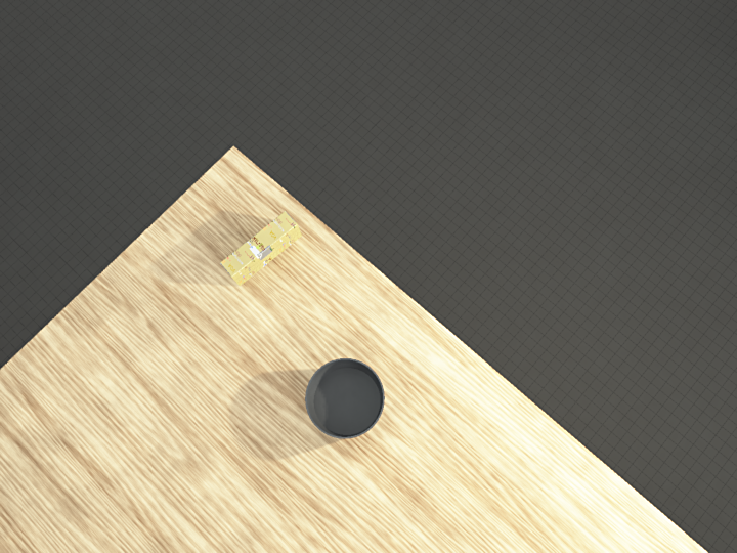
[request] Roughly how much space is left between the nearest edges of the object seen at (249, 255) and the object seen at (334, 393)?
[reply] 17.0 centimeters
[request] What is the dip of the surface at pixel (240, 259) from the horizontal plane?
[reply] 0°
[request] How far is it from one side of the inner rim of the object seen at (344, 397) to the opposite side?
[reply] 9.4 centimeters
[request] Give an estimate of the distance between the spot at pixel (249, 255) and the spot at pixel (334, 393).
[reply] 21.5 centimeters
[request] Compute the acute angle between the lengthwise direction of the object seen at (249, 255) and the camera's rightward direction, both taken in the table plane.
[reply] 41°
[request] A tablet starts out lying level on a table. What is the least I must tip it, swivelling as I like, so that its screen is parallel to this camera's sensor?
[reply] 16°
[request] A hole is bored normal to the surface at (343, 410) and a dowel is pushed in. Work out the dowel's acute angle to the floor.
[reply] 90°
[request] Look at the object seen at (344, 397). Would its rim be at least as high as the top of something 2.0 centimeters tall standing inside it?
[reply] yep
